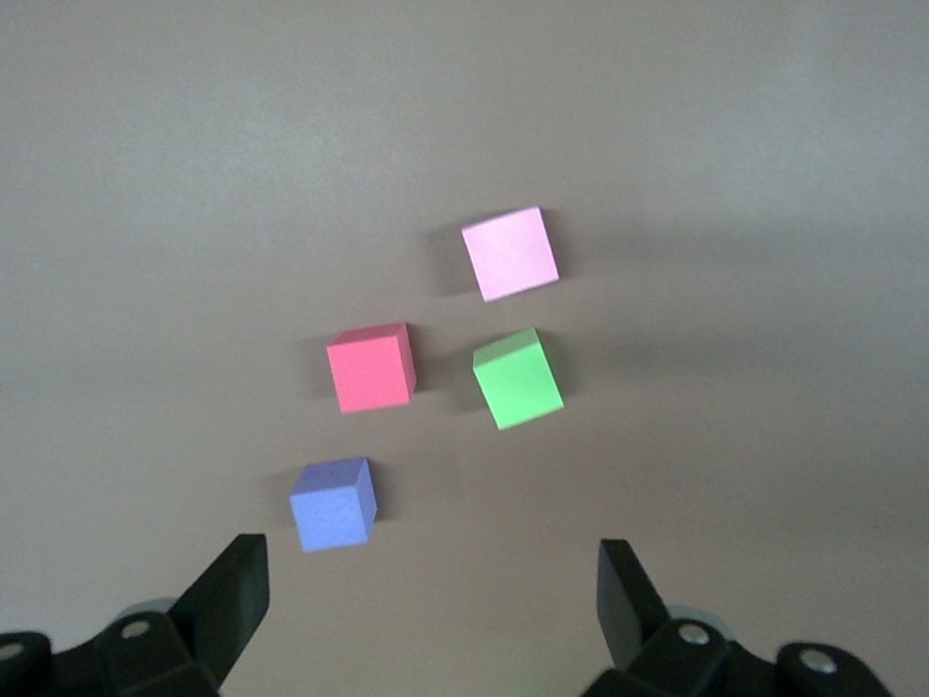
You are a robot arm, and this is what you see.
Seen from the camera, in which direction would pushing the green block @ column 511, row 366 sideways first bring it nearer to the purple block @ column 334, row 504: right or left?
left

To list the green block @ column 511, row 366 ahead of the purple block @ column 334, row 504 when naming things across the image from one edge to the other, which edge, left or right, do you begin at?
right

Sweeping a ruler's edge top-to-bottom across the picture, which object does it meet first, the green block @ column 511, row 366 or the pink block @ column 508, row 246?
the pink block

